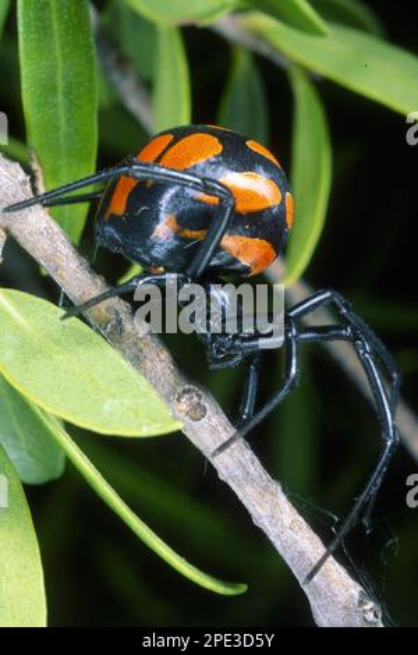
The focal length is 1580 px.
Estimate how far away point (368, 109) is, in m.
0.122
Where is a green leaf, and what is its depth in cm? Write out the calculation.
Position in the image: (307, 173)
Opposite edges: (293, 282), (307, 75)
Size in the image = √((307 − 293)² + (282 − 75)²) = 207 px
Physical size ≈ 1.4 cm
Distance = focal length × physical size ÷ size in the image = 1580 × 1.4 ÷ 207 = 10.7 cm
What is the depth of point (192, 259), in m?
0.100
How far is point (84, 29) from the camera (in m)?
0.091
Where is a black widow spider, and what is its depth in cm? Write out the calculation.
Position in the image: (226, 243)
Opposite edges: (138, 155), (389, 460)
Size in the image = √((389 − 138)² + (460 − 155)²) = 395 px
Physical size ≈ 2.5 cm
Distance = focal length × physical size ÷ size in the image = 1580 × 2.5 ÷ 395 = 10.0 cm
